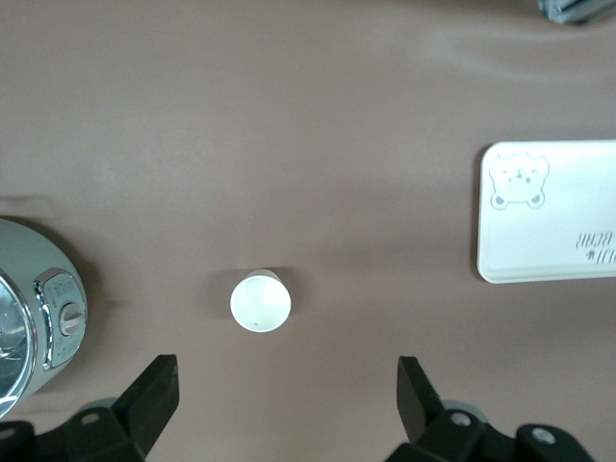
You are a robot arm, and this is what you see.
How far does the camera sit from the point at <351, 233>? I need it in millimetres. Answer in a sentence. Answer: The distance from the camera to the point at <351, 233> is 573mm.
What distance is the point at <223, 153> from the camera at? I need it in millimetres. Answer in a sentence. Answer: Relative to the camera, the point at <223, 153> sits at a depth of 536mm.
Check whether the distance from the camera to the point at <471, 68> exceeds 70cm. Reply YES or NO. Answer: NO
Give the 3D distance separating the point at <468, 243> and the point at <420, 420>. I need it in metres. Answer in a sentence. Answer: distance from the point at <468, 243> to the point at <420, 420> is roughly 0.52m
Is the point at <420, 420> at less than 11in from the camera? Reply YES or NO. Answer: YES
